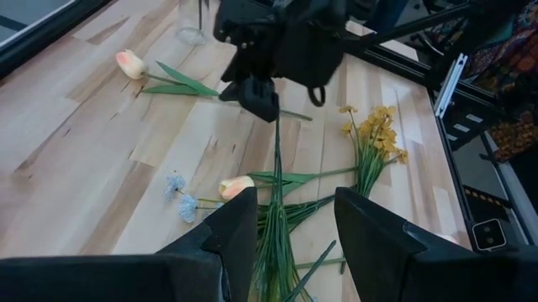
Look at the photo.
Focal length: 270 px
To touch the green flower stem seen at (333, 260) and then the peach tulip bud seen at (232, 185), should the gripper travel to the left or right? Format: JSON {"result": "left"}
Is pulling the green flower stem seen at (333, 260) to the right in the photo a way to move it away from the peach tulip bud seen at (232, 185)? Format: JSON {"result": "yes"}
